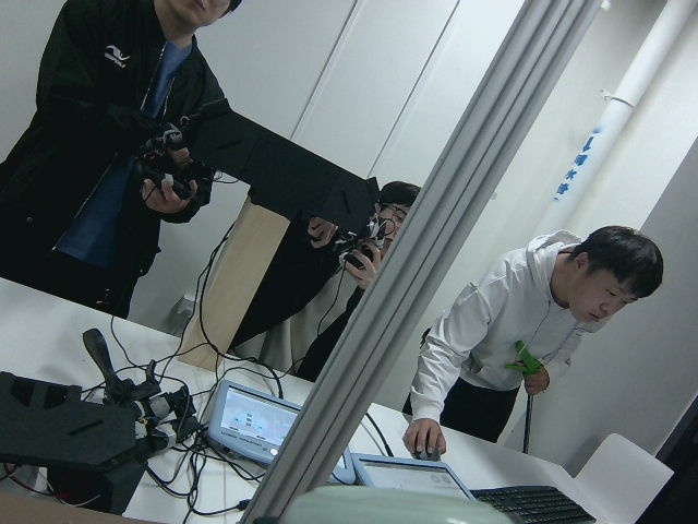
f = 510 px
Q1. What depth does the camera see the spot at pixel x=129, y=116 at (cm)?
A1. About 122 cm.

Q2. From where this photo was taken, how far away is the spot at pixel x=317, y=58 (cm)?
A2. About 200 cm.

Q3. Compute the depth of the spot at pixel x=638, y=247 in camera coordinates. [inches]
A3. About 47 in.

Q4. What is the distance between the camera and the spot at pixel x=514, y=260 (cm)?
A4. About 145 cm.

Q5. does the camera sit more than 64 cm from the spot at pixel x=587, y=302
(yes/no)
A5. Yes.

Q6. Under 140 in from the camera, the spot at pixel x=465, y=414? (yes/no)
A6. Yes.

